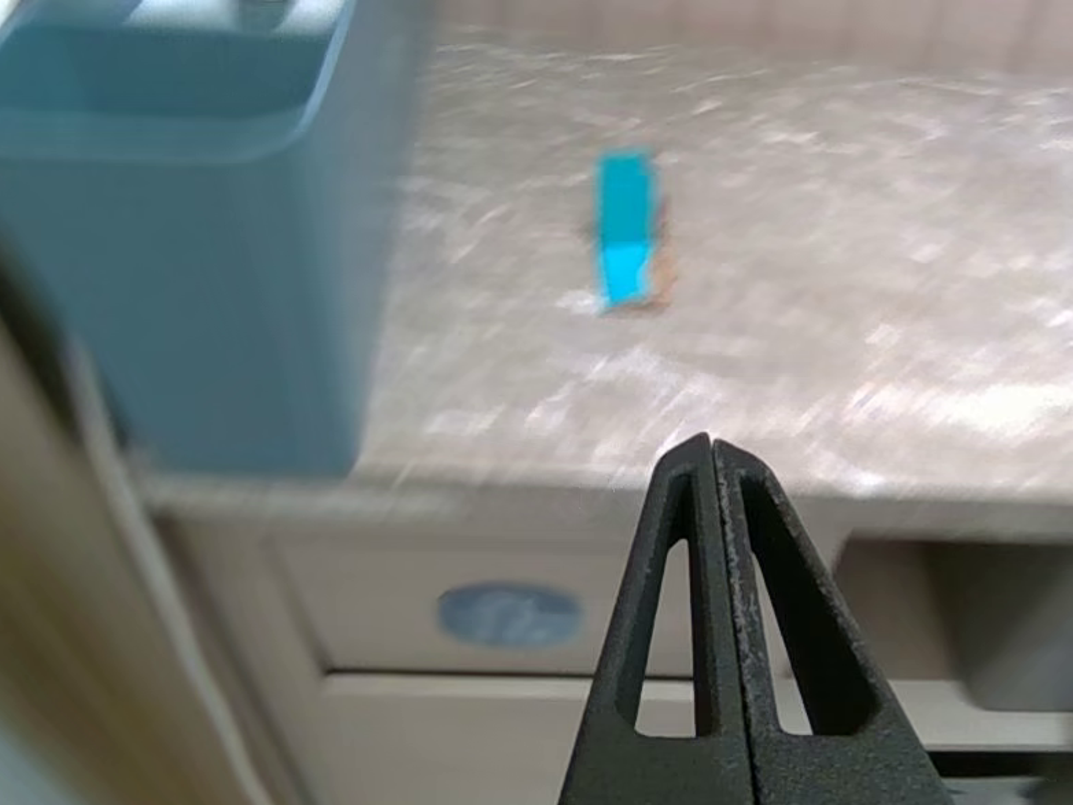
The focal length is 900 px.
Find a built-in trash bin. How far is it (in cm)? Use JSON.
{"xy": [512, 615], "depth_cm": 64.1}
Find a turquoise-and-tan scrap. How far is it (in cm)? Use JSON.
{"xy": [626, 248], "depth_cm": 57.5}
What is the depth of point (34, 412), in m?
0.376
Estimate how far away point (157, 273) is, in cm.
32.7
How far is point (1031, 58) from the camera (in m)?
0.808
